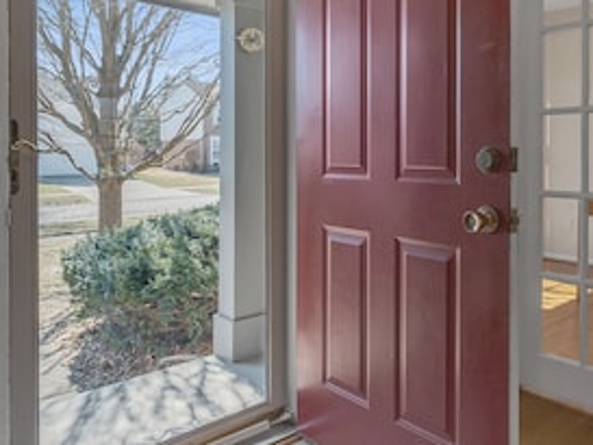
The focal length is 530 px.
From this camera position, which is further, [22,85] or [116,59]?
[116,59]

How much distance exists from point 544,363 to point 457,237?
117 centimetres

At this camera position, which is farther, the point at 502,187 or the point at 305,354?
the point at 305,354

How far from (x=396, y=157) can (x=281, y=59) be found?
747 mm

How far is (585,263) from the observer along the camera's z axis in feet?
6.41

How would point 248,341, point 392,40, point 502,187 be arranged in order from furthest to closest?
1. point 248,341
2. point 392,40
3. point 502,187

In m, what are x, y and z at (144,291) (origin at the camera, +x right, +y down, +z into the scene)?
(-0.53, 0.24, 2.17)

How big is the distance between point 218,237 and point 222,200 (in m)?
0.15

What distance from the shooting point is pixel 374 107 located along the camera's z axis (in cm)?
159

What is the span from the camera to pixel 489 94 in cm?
122

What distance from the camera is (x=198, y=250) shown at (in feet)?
7.36

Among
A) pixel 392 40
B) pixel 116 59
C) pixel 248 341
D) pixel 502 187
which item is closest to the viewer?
pixel 502 187

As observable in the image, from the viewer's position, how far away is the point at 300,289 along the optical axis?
203 cm

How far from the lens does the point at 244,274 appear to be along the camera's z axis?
2225 mm

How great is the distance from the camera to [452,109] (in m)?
1.33

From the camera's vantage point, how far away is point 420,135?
1441mm

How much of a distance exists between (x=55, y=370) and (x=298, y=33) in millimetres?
1397

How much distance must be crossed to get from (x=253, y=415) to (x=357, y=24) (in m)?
1.48

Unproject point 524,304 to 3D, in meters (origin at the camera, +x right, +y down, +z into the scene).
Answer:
(0.99, 0.35, 2.18)

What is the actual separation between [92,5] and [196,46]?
359 millimetres

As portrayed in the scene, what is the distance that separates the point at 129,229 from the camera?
2.06m

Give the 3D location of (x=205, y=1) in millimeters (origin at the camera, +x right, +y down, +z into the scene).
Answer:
(-324, -850, 2018)

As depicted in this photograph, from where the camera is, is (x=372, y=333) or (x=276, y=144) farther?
(x=276, y=144)
